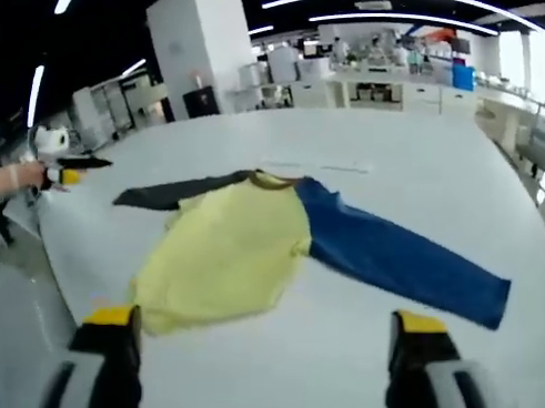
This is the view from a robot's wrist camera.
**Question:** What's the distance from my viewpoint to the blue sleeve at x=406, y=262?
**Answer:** 279 mm

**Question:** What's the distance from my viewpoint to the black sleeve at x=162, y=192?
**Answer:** 585 mm

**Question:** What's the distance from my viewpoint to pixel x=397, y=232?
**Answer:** 328 mm

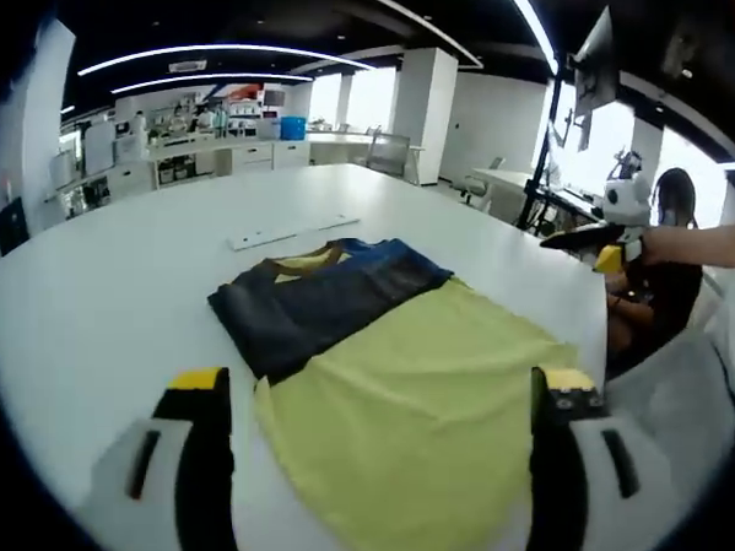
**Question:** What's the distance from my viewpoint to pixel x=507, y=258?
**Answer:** 509 mm

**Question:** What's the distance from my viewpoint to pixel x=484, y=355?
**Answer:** 272 mm

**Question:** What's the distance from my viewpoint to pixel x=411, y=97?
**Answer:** 3608 mm

